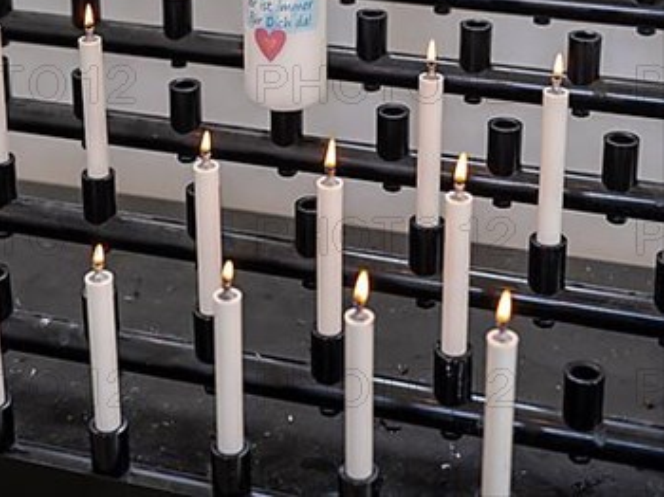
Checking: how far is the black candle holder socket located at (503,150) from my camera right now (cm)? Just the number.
190
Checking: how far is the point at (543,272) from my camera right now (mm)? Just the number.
1846
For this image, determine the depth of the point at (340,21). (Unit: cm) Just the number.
220
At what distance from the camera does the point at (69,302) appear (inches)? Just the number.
83
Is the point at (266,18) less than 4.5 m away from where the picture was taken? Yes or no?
Yes.
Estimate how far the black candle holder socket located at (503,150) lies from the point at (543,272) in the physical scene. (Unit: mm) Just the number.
106
